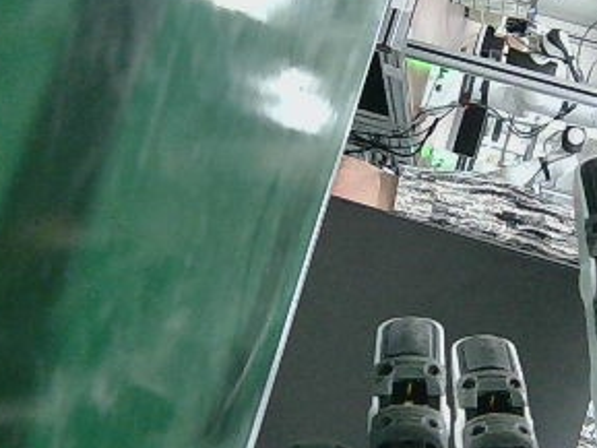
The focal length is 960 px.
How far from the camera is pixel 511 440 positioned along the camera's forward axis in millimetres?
218

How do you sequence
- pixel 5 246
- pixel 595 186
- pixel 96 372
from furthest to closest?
pixel 595 186 > pixel 96 372 > pixel 5 246

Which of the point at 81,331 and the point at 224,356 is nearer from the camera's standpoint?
the point at 81,331

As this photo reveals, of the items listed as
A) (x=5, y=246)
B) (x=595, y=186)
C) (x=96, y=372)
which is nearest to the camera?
(x=5, y=246)

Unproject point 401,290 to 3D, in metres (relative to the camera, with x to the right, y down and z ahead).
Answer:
(0.061, 0.039, 0.565)

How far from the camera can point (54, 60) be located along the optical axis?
8.3 cm

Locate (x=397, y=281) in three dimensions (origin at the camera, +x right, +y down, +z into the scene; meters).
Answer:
(0.059, 0.034, 0.566)

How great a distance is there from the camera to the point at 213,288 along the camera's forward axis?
0.171 metres

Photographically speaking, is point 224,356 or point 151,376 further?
point 224,356

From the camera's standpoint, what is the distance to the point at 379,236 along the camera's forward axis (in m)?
0.571

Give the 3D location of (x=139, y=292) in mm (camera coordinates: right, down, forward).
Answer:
(-19, 8, 123)

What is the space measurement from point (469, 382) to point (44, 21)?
7.10 inches

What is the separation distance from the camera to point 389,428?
21.5 cm

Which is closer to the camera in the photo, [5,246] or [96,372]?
[5,246]

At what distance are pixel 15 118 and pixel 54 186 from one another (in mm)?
12

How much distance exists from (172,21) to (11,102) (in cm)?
3.3

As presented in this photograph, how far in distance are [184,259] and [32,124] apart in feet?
0.194

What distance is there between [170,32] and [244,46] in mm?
32

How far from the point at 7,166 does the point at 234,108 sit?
0.064 metres

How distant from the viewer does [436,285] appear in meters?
0.561

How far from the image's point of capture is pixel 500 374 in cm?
23.8

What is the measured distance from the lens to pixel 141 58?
102 mm

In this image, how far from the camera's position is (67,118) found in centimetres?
8.9
